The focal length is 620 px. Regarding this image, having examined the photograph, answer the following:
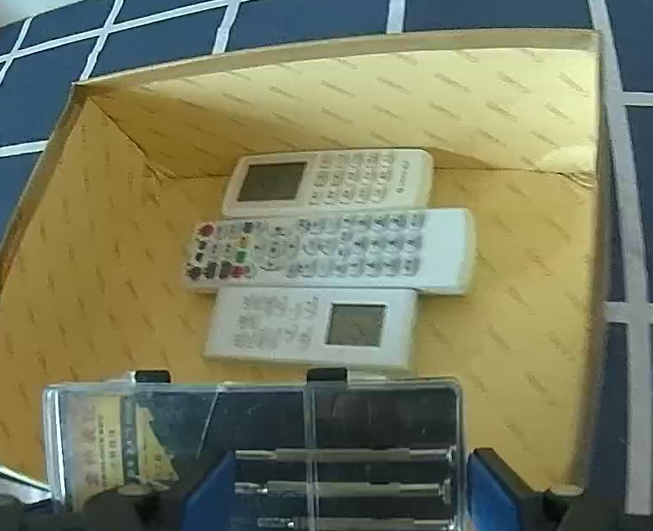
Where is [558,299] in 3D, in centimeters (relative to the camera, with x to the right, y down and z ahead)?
(12.2, 1.7, 31.7)

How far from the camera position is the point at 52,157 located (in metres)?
0.356

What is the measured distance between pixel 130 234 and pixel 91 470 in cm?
31.9

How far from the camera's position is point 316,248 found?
351mm

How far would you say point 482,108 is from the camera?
328mm

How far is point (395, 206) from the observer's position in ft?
1.153

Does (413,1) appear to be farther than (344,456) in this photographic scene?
Yes

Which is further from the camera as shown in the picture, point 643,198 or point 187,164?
point 187,164

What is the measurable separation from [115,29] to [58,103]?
9.9cm

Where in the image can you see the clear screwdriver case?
(265, 500)

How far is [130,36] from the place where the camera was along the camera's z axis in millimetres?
577

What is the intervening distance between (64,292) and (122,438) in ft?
0.884

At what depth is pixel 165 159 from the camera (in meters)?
0.435

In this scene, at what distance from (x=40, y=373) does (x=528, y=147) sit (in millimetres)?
319

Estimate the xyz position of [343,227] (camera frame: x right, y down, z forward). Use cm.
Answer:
(0.9, -2.1, 35.2)

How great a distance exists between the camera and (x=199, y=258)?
0.384m

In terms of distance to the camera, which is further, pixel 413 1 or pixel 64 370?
pixel 413 1

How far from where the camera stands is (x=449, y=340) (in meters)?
0.327
